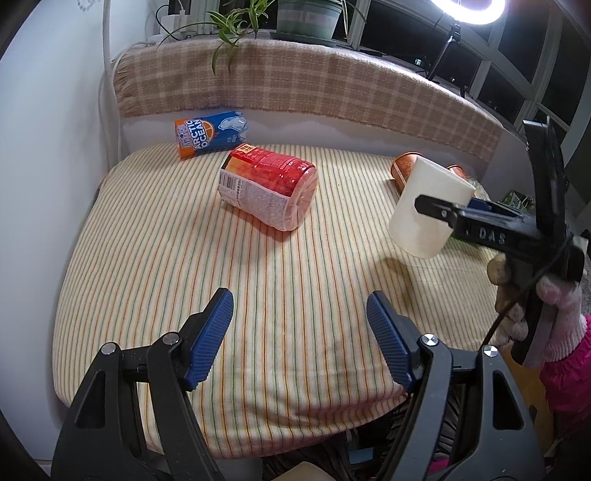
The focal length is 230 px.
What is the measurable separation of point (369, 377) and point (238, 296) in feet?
0.493

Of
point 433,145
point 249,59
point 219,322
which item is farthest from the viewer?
point 433,145

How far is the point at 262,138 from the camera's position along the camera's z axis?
0.416 metres

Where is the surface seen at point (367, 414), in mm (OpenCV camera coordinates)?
(70, 170, 170)

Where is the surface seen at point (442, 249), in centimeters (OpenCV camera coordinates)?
(22.5, 1.5, 30.2)

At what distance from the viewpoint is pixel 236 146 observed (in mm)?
370

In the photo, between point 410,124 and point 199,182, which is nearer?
point 199,182

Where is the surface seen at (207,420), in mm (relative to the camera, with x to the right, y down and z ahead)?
(-74, 151, 139)

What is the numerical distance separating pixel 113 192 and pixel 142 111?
6.77 inches

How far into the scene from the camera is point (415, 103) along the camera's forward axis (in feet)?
1.177

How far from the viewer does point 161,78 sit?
27.6 cm

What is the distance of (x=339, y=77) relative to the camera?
1.060ft

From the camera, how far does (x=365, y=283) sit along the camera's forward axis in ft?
0.817

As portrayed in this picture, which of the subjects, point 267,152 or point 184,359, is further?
point 267,152

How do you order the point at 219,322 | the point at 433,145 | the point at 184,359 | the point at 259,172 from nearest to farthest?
the point at 184,359, the point at 219,322, the point at 259,172, the point at 433,145

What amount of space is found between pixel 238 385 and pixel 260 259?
133 millimetres

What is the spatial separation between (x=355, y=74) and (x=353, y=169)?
6.97 inches

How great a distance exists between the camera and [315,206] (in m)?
0.313

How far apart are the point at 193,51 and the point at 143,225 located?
289 millimetres

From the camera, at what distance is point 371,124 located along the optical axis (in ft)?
1.317

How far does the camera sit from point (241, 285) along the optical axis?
224mm

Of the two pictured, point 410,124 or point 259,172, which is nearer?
point 259,172

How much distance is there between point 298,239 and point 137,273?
0.192 m
